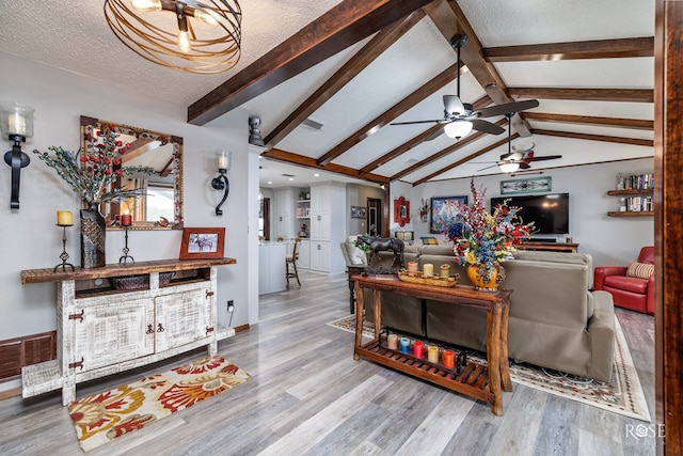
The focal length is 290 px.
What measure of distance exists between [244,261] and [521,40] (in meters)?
3.82

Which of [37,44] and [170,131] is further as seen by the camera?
[170,131]

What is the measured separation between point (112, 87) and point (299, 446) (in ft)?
10.5

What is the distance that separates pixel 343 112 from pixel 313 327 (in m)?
3.07

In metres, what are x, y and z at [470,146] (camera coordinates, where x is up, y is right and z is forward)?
(1.92, 3.05, 6.89)

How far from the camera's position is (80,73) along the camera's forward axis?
2.40 metres

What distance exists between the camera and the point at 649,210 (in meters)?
5.31

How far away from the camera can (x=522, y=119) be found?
17.8 ft

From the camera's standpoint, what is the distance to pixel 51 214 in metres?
2.30

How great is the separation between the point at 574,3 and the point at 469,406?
10.5 ft

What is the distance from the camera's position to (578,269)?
226 cm

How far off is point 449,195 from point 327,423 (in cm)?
759

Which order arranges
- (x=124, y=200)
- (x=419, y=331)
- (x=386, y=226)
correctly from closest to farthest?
(x=124, y=200)
(x=419, y=331)
(x=386, y=226)

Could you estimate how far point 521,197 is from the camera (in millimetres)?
6996

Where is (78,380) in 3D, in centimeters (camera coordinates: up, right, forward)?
(-110, -189, 209)

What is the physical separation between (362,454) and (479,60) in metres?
3.77

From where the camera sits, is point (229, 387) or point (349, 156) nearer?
point (229, 387)

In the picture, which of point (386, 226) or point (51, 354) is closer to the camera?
point (51, 354)

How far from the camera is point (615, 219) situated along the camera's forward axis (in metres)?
5.91

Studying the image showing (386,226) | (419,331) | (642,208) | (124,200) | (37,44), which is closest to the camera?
(37,44)

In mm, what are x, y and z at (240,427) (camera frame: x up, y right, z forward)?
(-1261, -637, 1836)

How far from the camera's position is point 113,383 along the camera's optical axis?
232 centimetres

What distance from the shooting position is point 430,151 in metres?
6.79
